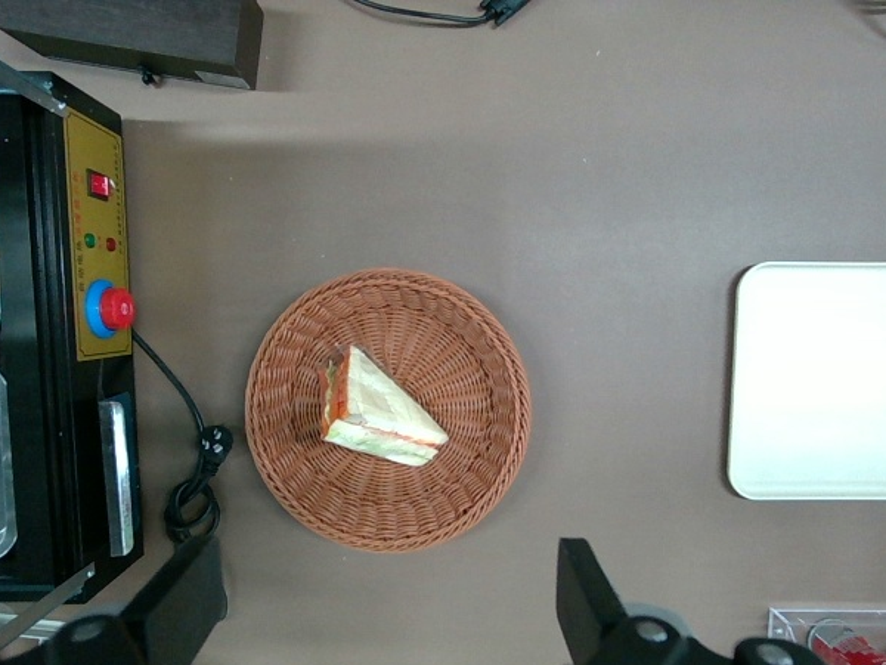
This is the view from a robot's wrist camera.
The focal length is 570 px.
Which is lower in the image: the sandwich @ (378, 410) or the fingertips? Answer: the fingertips
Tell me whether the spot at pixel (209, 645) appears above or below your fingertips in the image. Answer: below
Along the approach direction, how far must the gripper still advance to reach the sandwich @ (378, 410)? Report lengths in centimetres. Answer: 36.6 centimetres
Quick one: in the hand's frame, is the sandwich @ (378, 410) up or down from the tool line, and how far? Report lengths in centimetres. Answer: 5.3 centimetres down
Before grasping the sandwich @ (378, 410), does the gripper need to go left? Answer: yes
